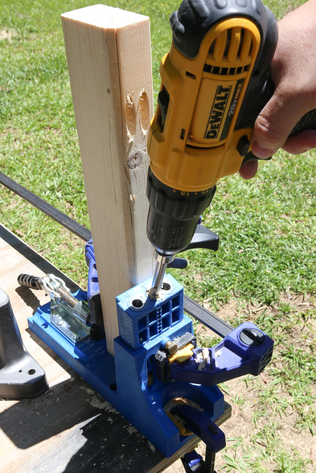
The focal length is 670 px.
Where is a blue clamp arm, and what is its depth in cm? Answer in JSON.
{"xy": [227, 358], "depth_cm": 74.4}
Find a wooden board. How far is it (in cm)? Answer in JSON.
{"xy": [114, 141], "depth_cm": 67.1}
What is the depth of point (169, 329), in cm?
77.3
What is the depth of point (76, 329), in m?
0.911
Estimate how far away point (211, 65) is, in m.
0.558
